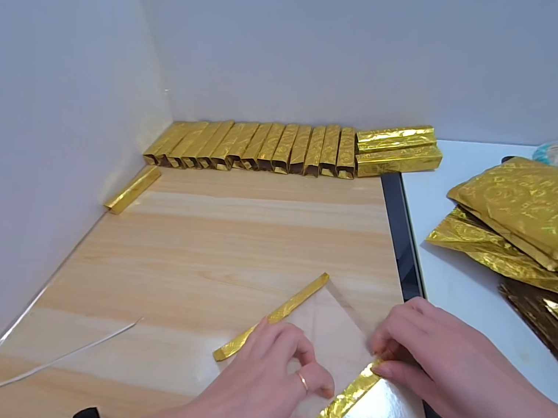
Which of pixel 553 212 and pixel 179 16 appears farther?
pixel 179 16

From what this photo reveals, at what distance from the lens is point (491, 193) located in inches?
12.68

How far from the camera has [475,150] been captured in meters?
0.44

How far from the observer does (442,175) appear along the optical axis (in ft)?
1.33

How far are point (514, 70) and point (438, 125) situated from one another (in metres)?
0.22

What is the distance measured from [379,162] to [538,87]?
50.1 centimetres

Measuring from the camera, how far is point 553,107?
53.2 centimetres

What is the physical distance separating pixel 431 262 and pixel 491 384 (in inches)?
5.71

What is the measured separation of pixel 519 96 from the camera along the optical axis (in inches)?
23.29

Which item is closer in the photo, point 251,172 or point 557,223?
point 557,223

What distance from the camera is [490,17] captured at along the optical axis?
0.60m

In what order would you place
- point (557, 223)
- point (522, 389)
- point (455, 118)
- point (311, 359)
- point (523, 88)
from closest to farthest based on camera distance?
point (522, 389)
point (311, 359)
point (557, 223)
point (523, 88)
point (455, 118)

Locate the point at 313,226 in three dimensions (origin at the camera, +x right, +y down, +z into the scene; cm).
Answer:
(5.3, 2.7, 37.4)

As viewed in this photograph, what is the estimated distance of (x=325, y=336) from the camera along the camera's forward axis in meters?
0.26

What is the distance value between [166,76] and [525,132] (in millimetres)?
861

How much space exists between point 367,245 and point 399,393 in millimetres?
170

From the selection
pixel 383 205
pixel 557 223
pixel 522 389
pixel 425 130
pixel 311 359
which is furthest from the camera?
pixel 425 130

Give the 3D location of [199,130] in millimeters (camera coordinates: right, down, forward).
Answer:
(-174, -172, 519)

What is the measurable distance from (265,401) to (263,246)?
194 millimetres

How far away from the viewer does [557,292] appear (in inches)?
8.92

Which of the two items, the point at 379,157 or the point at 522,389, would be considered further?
the point at 379,157

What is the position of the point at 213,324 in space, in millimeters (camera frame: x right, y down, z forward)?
(-75, 133, 274)

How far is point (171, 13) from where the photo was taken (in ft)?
1.45
